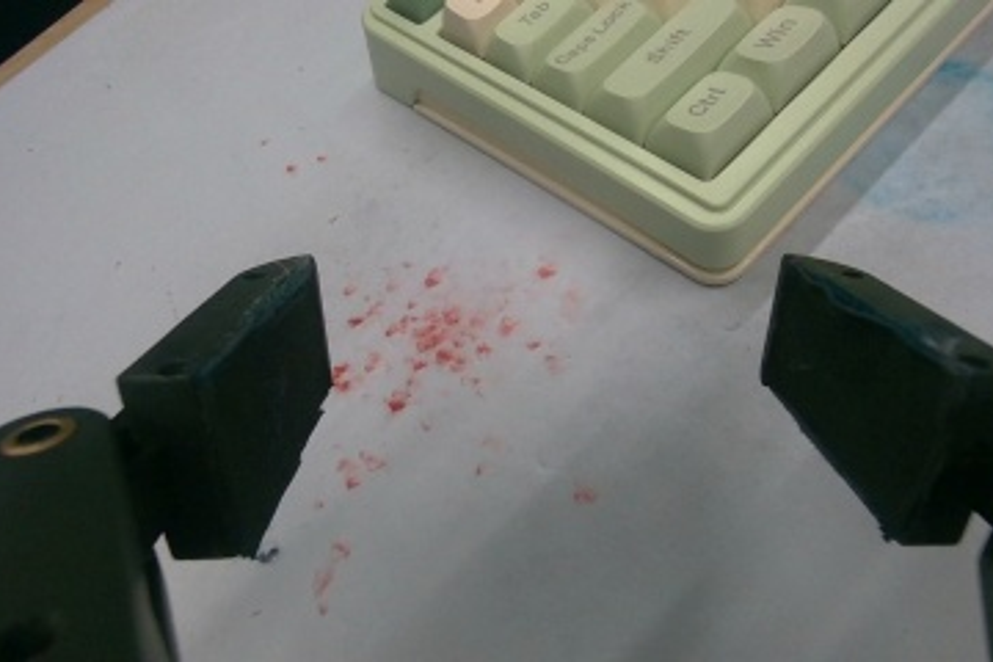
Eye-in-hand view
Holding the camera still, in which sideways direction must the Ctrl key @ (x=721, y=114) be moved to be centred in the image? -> left
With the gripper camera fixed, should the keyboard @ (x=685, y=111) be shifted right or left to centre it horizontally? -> left
